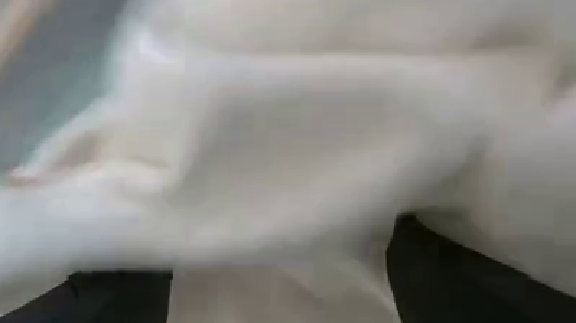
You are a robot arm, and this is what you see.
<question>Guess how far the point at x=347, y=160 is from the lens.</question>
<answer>approx. 8.2 cm</answer>
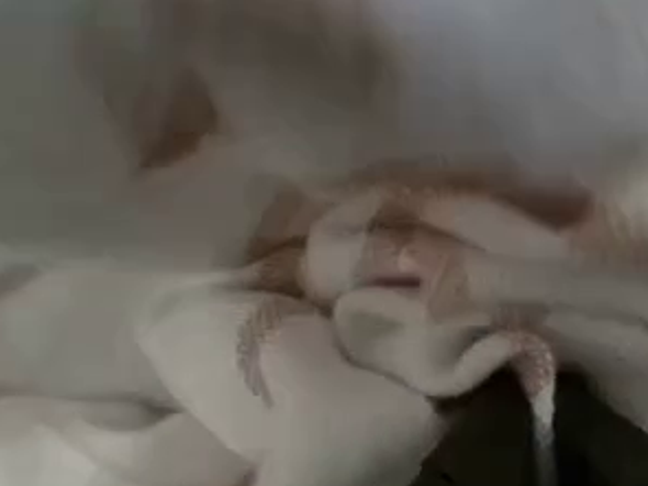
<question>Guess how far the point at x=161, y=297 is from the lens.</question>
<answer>approx. 12.3 cm</answer>
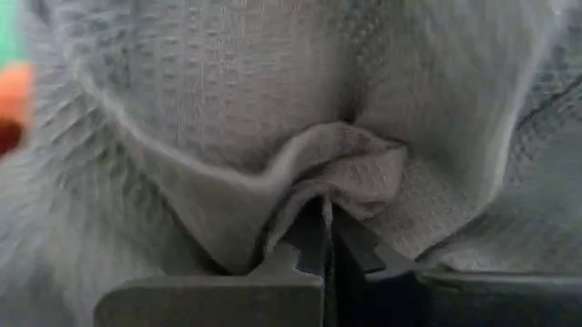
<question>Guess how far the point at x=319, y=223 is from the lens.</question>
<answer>approx. 8.5 cm</answer>
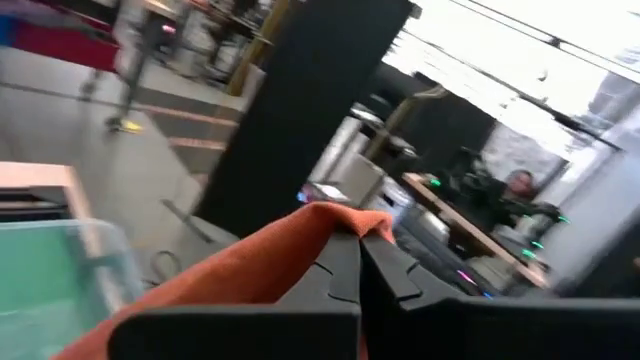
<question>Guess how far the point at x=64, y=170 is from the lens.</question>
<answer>approx. 70.9 cm</answer>
